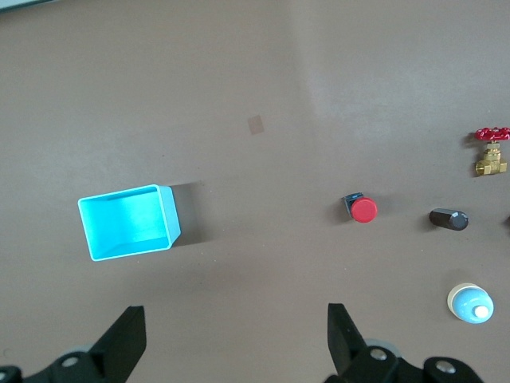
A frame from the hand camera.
| approach-axis distance from the jaw tips to the red button | 298 mm |
| TCP aim correction toward the red button | right 168 mm and up 15 mm |
